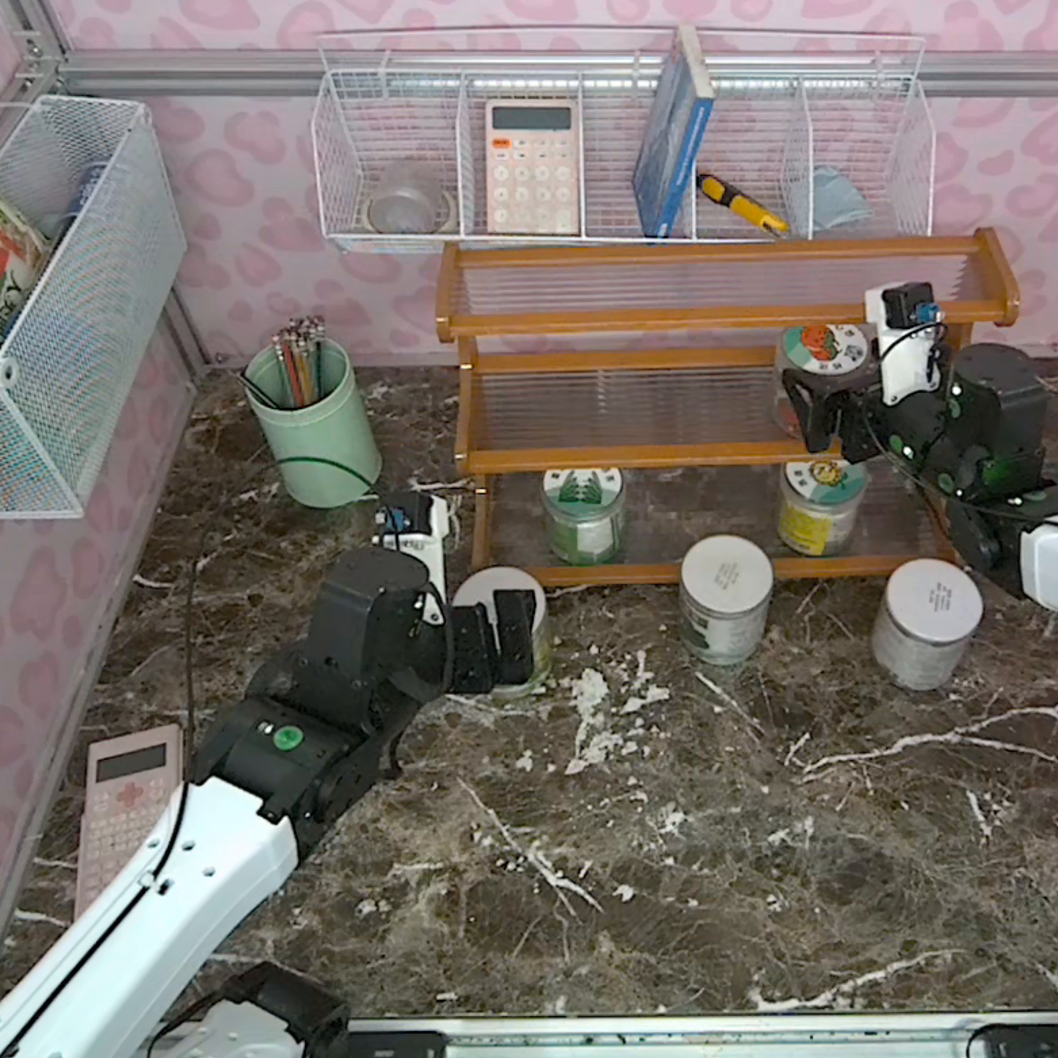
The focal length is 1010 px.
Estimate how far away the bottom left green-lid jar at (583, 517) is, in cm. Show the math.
Real size ≈ 10.6 cm
Edge pixels: (583, 466), (583, 568)
Apparent size = 568 - 466 = 102 px
Depth = focal length * real size / apparent size = 1010 * 10.6 / 102 = 105.0 cm
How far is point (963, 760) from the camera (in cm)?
91.2
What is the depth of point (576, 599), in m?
1.024
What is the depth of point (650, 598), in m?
1.024
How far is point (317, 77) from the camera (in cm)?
92.7
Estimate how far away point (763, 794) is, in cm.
89.2
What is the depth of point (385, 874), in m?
0.851
